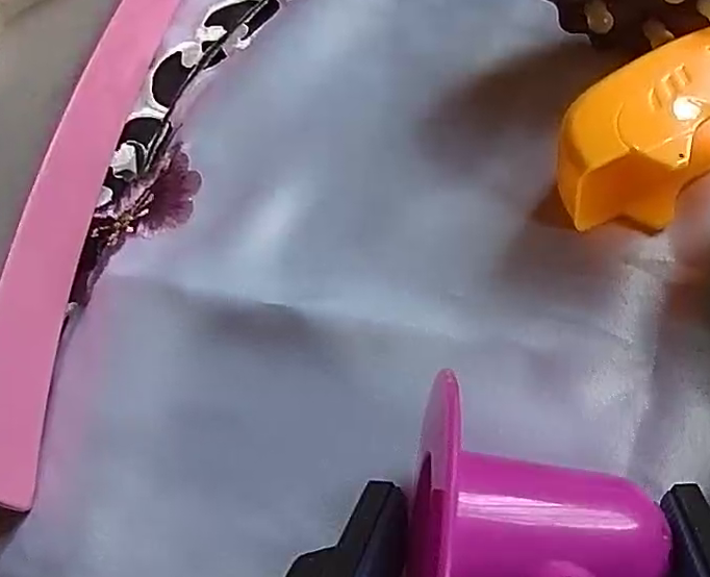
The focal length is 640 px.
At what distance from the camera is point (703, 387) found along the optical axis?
0.12m

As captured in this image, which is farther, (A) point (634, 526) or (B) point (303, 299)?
(B) point (303, 299)

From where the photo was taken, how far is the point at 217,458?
0.487 feet

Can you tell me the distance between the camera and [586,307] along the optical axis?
0.444 feet

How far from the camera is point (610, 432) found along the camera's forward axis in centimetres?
12.1

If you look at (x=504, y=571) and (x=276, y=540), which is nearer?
(x=504, y=571)

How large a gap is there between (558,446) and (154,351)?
0.11 m

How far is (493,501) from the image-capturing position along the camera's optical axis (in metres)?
0.10

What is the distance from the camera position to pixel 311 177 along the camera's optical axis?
0.18 meters

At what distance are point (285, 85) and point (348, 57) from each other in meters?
0.02

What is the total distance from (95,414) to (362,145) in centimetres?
10.5

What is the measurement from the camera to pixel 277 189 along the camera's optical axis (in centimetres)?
18.0

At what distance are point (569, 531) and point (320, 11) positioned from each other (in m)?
0.18

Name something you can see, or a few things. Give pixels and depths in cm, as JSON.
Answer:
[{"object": "purple cup", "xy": [526, 561], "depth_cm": 9.0}, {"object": "cloth", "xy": [328, 228], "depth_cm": 16.8}]

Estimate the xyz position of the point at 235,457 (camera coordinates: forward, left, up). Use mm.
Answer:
(147, 30, -39)

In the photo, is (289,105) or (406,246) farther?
(289,105)

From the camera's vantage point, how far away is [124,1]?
8.43 inches

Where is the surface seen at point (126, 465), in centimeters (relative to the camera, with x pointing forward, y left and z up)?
(15.6, 6.2, -4.4)
